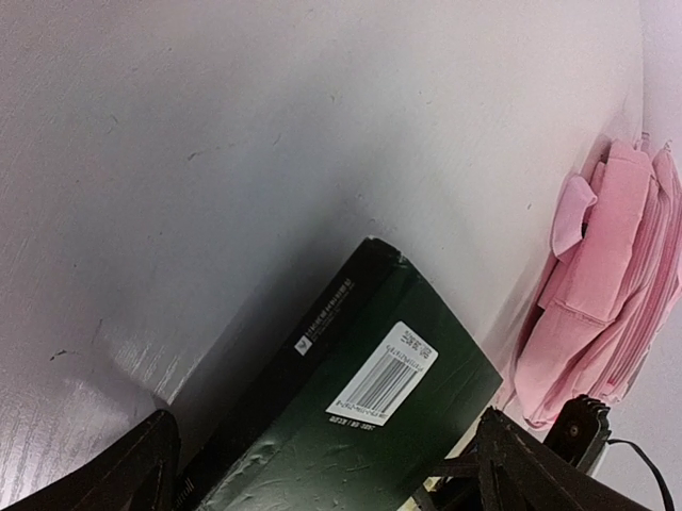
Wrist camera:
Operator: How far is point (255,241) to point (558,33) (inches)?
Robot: 7.6 inches
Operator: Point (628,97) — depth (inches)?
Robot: 11.5 inches
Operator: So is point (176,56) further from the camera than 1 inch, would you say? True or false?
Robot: True
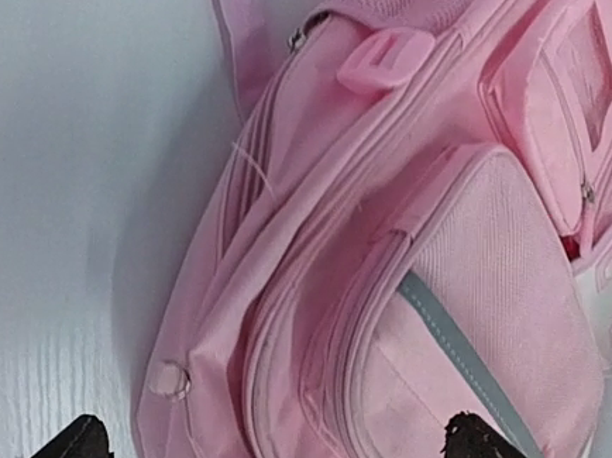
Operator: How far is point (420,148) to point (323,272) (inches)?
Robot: 2.6 inches
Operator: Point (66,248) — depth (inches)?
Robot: 6.7 inches
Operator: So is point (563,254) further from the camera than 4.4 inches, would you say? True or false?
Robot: True
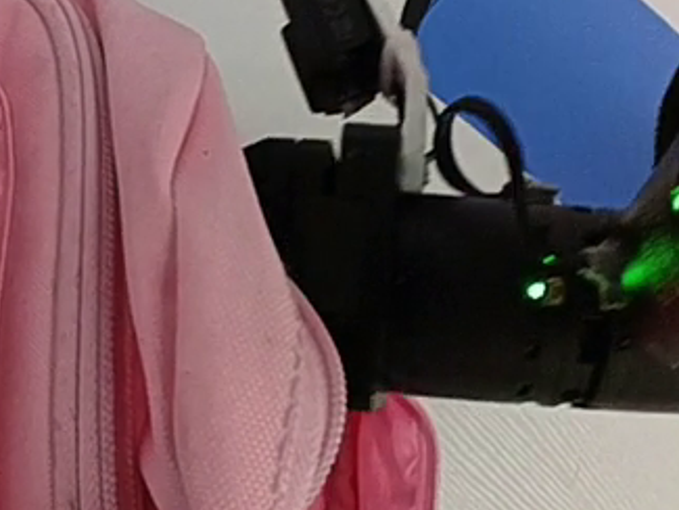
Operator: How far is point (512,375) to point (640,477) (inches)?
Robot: 12.2 inches
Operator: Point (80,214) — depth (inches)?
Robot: 5.2 inches
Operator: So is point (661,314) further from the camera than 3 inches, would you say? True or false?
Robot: True
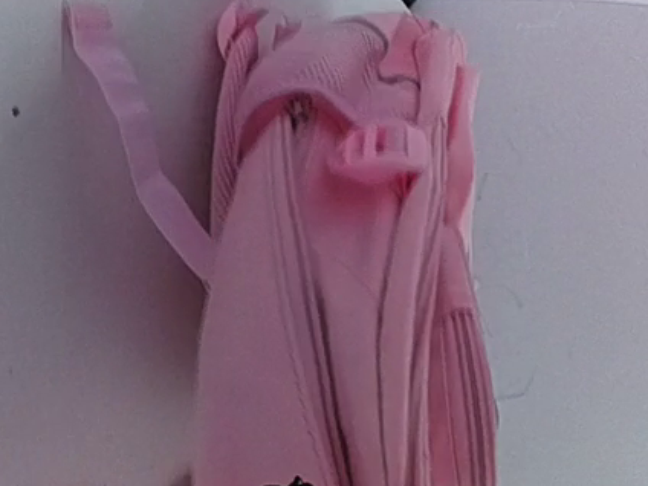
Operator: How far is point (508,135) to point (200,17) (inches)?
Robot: 23.2 inches
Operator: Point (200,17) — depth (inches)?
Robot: 11.2 inches
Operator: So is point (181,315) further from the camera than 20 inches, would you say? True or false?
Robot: False
